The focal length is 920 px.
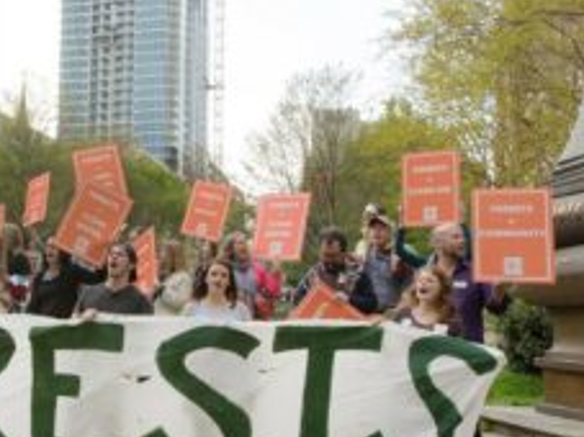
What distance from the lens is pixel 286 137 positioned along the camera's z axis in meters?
36.6

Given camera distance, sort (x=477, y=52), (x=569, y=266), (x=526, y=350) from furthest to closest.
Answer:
(x=477, y=52)
(x=526, y=350)
(x=569, y=266)

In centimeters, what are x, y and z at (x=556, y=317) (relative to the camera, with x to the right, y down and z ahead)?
(231, 92, 940)

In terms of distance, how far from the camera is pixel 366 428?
6.27 m

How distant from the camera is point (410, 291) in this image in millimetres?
7236

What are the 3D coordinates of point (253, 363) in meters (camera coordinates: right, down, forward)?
(-0.29, 0.97, 6.30)

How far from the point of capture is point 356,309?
8.06m

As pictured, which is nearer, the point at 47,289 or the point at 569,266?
the point at 47,289

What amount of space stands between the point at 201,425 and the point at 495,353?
1947 millimetres

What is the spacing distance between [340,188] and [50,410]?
3104 cm

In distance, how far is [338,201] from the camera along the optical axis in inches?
1450

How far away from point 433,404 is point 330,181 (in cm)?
2983

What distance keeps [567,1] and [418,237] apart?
21.8 meters

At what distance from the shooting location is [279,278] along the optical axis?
1114cm

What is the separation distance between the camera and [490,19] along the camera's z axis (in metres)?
19.8

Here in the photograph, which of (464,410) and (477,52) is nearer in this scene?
(464,410)

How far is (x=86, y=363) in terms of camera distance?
6248 mm

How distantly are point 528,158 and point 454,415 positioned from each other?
56.5ft

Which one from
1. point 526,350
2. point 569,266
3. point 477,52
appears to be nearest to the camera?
point 569,266

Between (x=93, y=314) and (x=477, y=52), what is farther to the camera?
(x=477, y=52)

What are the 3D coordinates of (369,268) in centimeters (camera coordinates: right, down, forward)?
(61, 44, 855)

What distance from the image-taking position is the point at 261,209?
9.83 metres

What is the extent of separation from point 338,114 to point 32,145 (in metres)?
14.4
